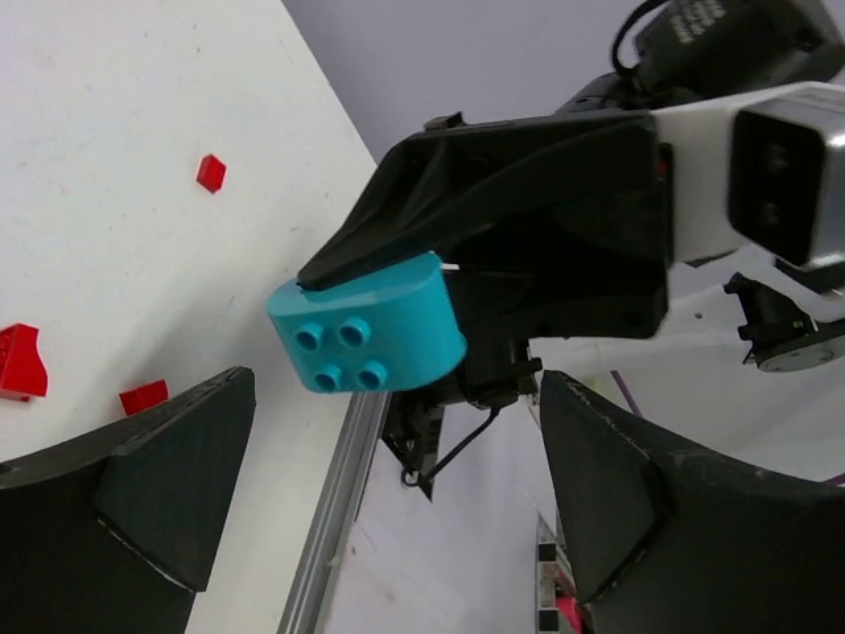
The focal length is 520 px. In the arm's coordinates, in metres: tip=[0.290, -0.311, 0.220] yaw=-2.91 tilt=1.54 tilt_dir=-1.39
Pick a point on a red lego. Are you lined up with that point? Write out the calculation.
Red lego: at (21, 366)
Where the gripper would land if lowered vertically: (9, 489)
Error right in the picture ≈ -0.025 m (measured in the arm's xy plane; from this camera angle, the point appears right of the landing spot)
Error up in the picture ≈ 0.047 m
Picture right, in the arm's axes = (cos(yaw), sin(yaw)) = (cos(-2.91), sin(-2.91)) = (-0.973, -0.230)
Picture up, in the arm's axes = (-sin(yaw), cos(yaw)) = (0.230, -0.973)
Move = error right × picture right + error up × picture up = -0.025 × (-0.973, -0.230) + 0.047 × (0.230, -0.973) = (0.035, -0.040) m
New position = tip + move = (0.290, -0.311) + (0.035, -0.040) = (0.325, -0.351) m
Length of the move = √(0.035² + (-0.040)²) = 0.053 m
Lined up (within 0.02 m)? 0.053 ≥ 0.02, so no
